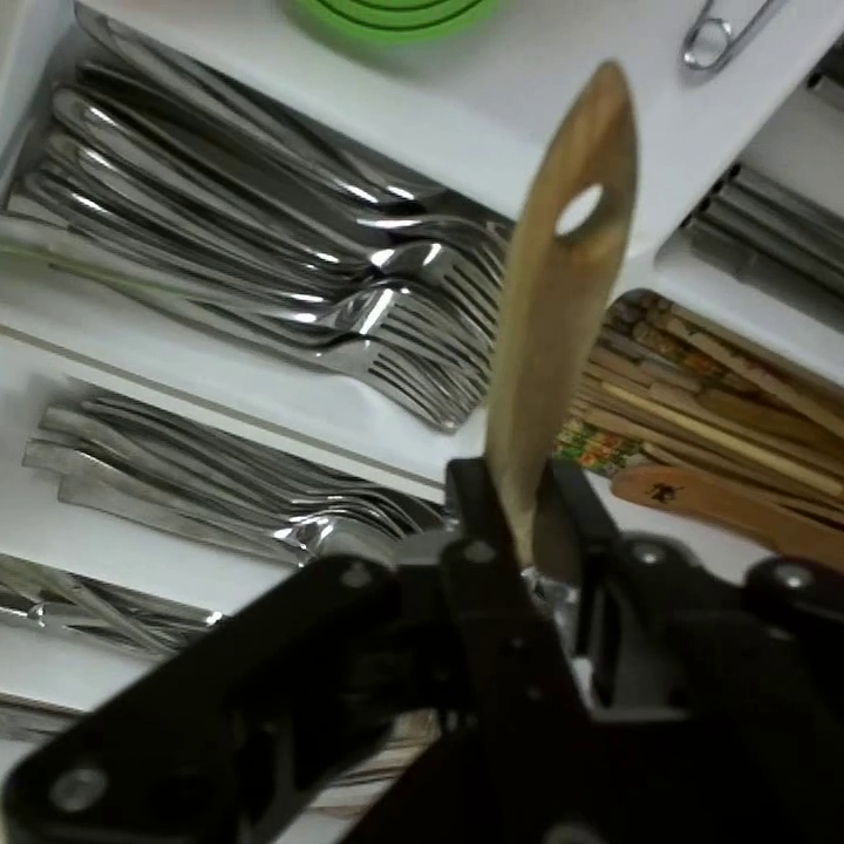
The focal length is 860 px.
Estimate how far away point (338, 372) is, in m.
0.370
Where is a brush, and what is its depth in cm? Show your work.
Position in the image: (564, 281)
Edge pixels: (501, 293), (601, 323)
Apparent size = √((601 − 501)² + (323 − 293)²) = 104 px
Physical size ≈ 1.9 cm
Depth = focal length × physical size ÷ apparent size = 860 × 1.9 ÷ 104 = 15.7 cm
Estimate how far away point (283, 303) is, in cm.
34.8
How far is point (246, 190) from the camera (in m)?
0.321
